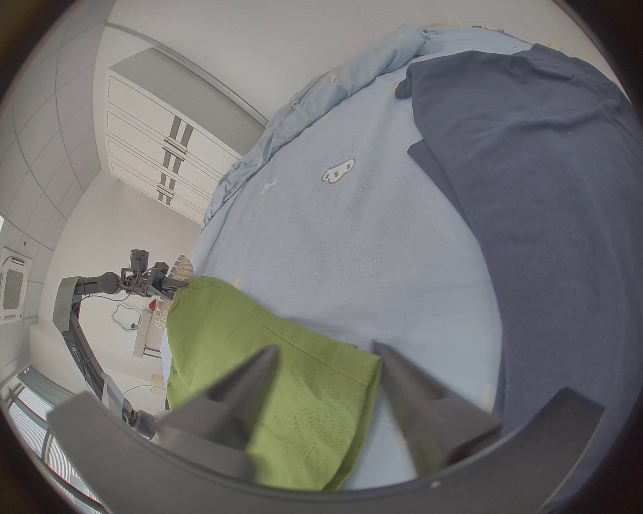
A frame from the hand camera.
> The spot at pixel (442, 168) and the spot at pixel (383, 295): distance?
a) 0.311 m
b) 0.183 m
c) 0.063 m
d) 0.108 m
d
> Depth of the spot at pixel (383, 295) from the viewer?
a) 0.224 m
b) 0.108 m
b
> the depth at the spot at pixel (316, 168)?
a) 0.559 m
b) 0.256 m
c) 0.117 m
b
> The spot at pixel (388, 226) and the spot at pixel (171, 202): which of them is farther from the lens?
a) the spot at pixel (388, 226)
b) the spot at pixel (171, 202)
b
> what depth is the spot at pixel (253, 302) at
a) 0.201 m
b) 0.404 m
a
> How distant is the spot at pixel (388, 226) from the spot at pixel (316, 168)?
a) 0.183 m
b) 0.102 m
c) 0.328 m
a
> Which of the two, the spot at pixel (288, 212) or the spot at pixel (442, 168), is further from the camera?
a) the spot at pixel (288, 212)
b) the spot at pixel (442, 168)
a
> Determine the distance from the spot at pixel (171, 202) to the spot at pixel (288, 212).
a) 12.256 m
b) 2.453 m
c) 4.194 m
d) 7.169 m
b
